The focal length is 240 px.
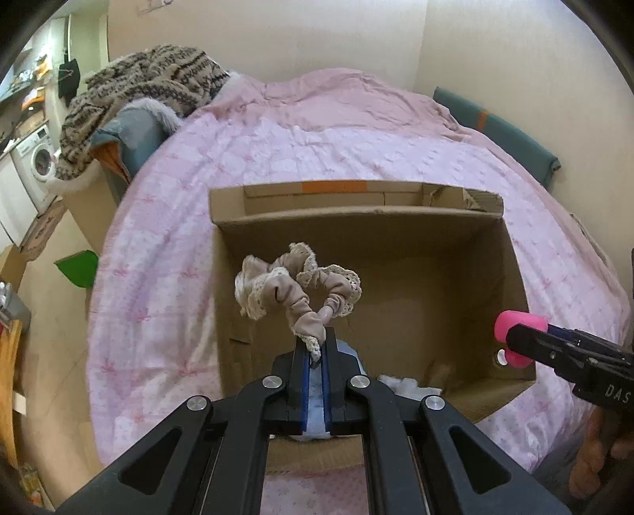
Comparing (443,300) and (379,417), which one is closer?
(379,417)

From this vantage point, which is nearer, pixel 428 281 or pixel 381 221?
pixel 381 221

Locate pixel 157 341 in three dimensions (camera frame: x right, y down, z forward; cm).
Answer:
(-19.0, 8.7, 24.4)

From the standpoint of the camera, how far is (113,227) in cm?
28.9

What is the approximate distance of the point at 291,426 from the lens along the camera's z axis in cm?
6.6

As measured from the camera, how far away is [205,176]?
0.429 m

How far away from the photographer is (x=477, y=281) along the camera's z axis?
0.255m

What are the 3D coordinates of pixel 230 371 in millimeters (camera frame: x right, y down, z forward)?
(-59, 72, 153)

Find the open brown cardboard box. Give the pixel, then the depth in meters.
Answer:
[515,277], 0.192 meters

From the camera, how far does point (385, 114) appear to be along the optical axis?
3.160ft

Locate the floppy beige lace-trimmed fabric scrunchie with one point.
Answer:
(295, 291)

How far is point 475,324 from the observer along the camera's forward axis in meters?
0.260

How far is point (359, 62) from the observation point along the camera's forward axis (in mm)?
1175

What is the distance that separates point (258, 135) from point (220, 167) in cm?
22.6

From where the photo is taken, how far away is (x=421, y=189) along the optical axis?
0.367 m

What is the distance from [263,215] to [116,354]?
26.2 cm

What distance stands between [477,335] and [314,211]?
0.842 feet

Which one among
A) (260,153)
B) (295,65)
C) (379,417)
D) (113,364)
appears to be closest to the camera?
(379,417)

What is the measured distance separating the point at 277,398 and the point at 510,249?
0.261 metres
